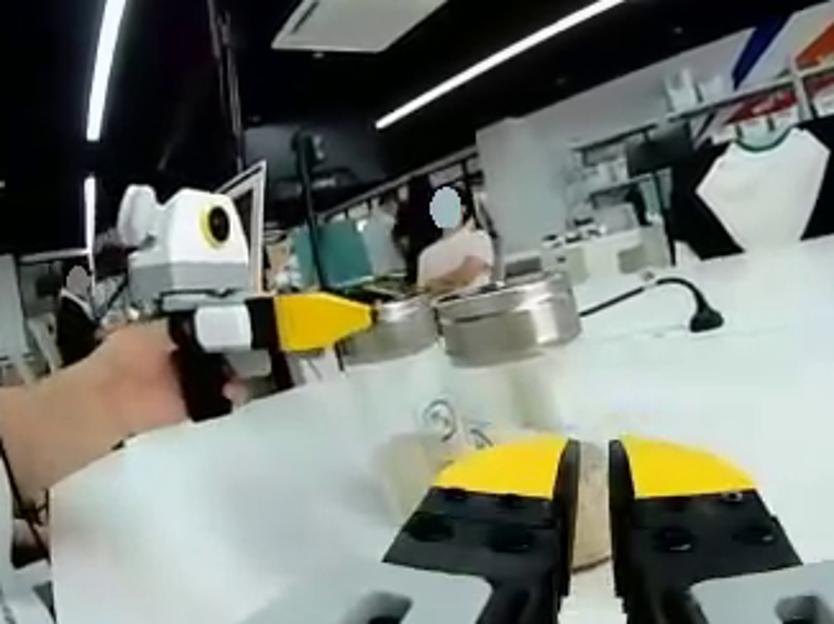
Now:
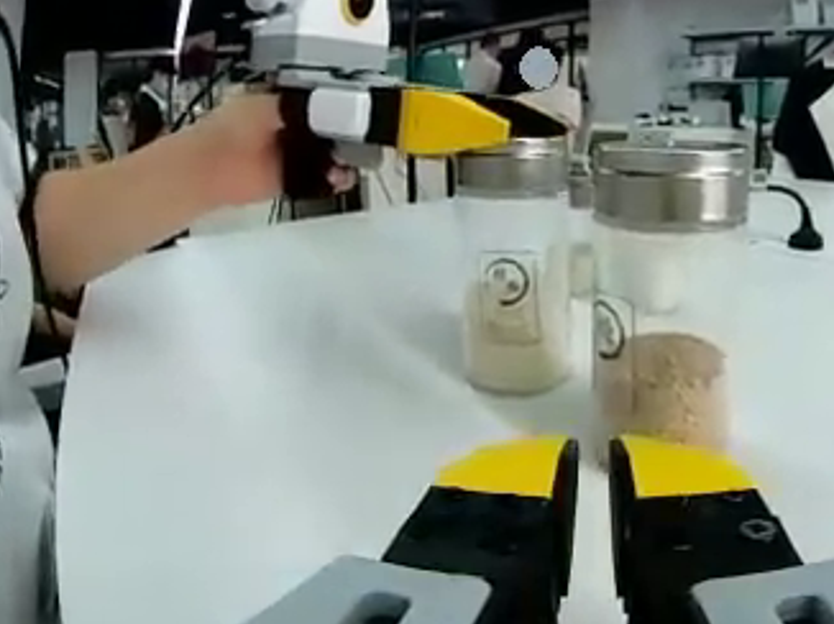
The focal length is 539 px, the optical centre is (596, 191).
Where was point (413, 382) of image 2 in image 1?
[357, 532]
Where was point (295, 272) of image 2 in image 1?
[240, 456]
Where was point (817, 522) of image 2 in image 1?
hidden
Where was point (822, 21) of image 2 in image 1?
[701, 100]
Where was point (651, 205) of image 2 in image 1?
[500, 341]
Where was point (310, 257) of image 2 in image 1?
[252, 440]
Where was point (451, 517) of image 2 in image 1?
on the gripper
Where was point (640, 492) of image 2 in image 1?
on the gripper
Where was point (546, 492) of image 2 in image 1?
on the gripper
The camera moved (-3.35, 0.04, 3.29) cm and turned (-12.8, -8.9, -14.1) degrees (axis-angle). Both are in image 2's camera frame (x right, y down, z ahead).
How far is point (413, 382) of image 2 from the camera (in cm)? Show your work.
Match in image 1: (357, 532)
Lens distortion: too large to triangulate
Estimated depth ≈ 25.4 cm
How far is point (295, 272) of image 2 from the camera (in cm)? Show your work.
Match in image 1: (240, 456)
Lens distortion: too large to triangulate
Estimated depth ≈ 42.0 cm
